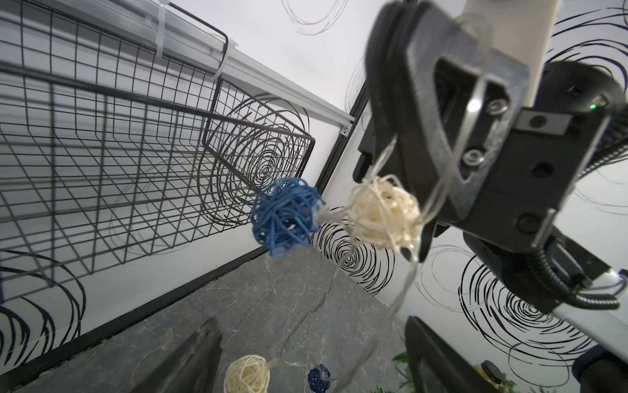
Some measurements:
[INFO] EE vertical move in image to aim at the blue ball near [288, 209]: Up.
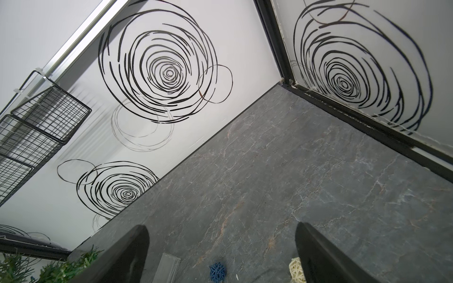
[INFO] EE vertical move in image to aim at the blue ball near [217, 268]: Down.
